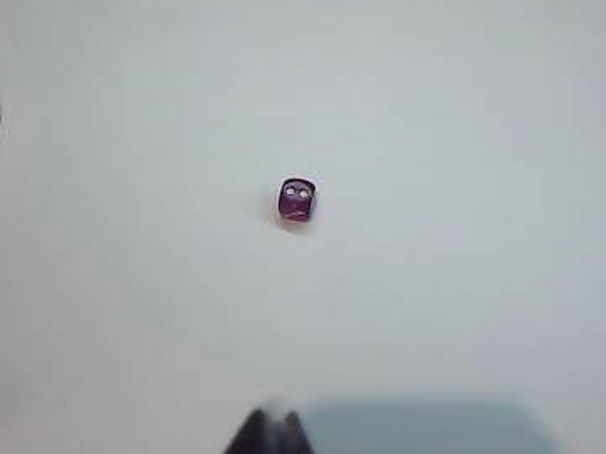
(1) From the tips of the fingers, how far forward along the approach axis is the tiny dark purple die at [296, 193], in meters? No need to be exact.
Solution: about 0.16 m
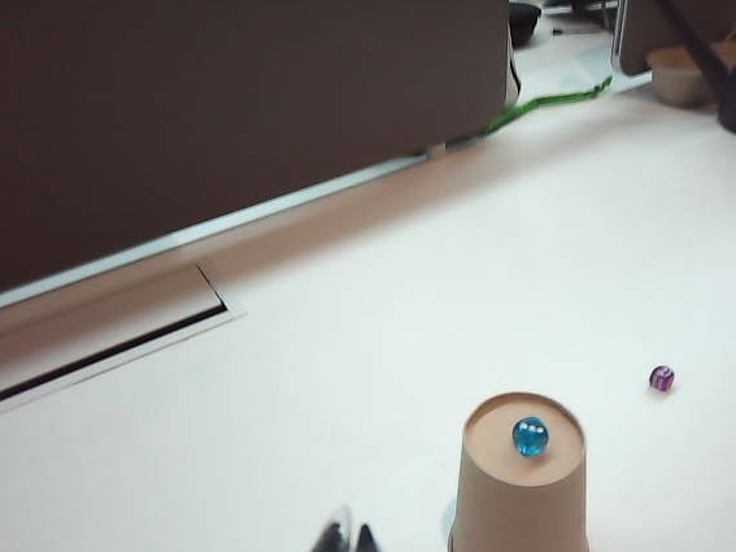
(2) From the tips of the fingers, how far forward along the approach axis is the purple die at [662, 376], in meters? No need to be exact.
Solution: about 0.25 m
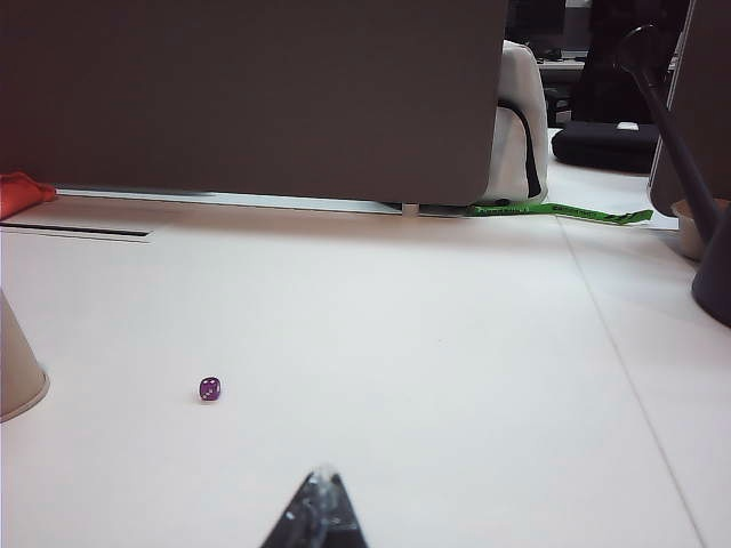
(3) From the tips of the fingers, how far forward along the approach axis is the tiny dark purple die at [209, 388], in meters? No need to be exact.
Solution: about 0.20 m
